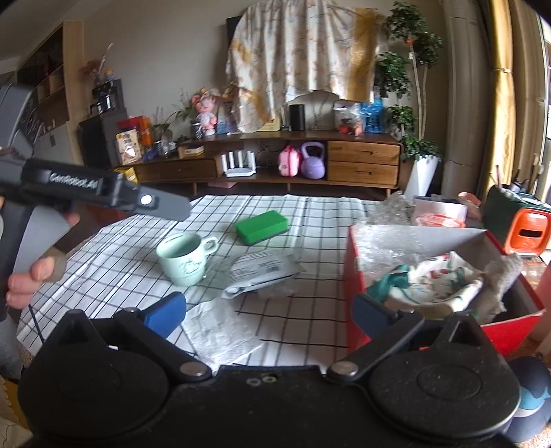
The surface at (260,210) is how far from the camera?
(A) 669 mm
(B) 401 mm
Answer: (A)
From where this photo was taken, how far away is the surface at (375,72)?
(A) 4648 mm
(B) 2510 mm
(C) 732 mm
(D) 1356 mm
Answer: (D)
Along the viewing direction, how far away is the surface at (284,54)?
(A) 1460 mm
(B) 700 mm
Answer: (A)
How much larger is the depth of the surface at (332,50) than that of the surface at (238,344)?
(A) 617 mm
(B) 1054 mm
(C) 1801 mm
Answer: (B)
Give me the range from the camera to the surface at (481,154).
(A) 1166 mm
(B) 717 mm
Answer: (A)
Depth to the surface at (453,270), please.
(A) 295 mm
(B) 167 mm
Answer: (A)
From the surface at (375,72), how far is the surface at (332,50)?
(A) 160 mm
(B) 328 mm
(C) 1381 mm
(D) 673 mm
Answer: (B)
